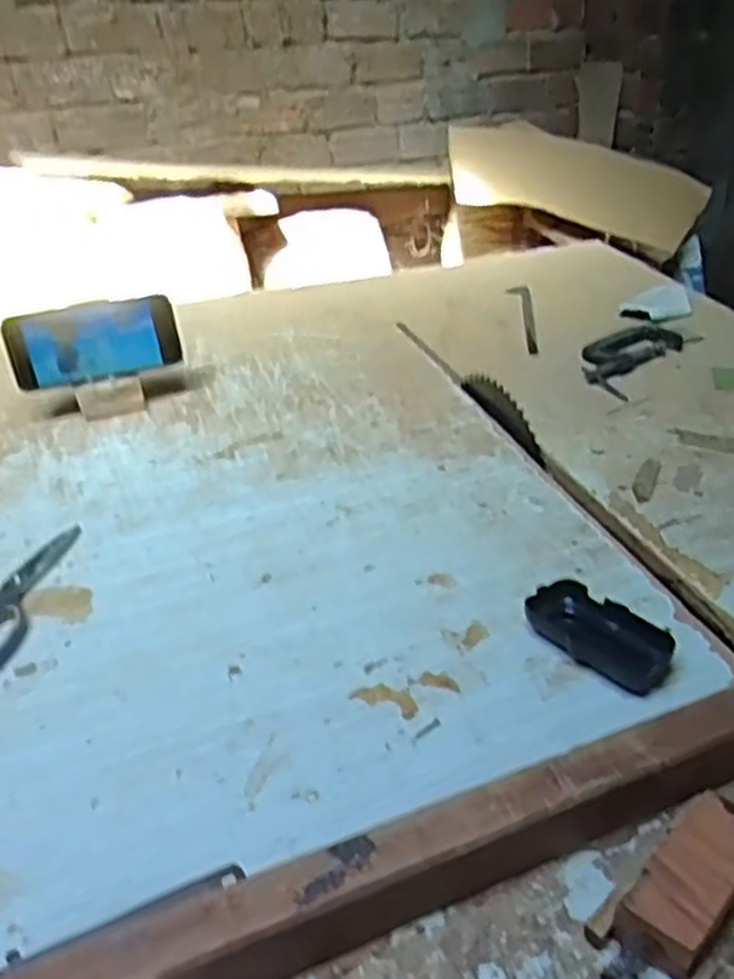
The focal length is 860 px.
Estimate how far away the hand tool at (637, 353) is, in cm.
105.5
